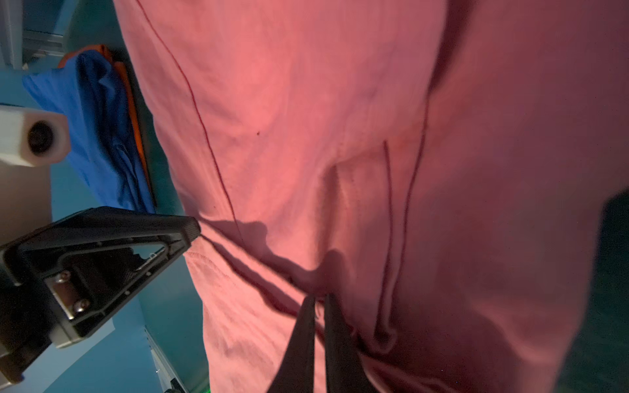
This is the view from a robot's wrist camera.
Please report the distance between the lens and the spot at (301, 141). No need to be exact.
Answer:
91 mm.
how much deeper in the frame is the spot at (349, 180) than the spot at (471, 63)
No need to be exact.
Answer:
27 mm.
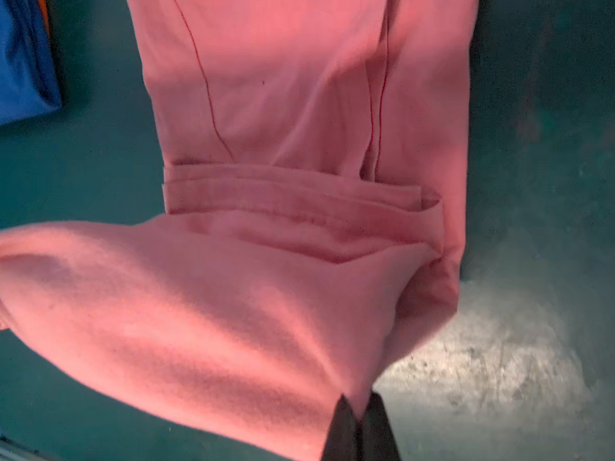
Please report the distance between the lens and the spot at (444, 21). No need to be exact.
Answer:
176 mm.
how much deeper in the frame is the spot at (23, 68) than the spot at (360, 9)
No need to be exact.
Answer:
167 mm.
